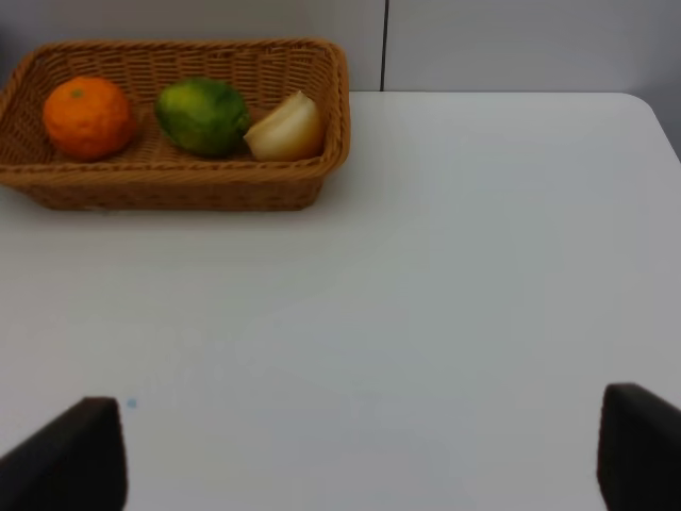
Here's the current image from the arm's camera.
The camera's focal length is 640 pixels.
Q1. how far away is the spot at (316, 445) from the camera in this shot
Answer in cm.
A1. The spot at (316, 445) sits about 40 cm away.

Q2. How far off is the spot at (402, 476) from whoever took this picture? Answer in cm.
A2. Maybe 38 cm.

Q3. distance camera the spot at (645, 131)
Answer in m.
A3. Close to 0.63 m.

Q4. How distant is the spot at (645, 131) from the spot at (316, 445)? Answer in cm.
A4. approx 46 cm

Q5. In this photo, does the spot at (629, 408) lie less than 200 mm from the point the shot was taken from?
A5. yep

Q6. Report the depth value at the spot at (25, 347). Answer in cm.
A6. I'd estimate 45 cm.

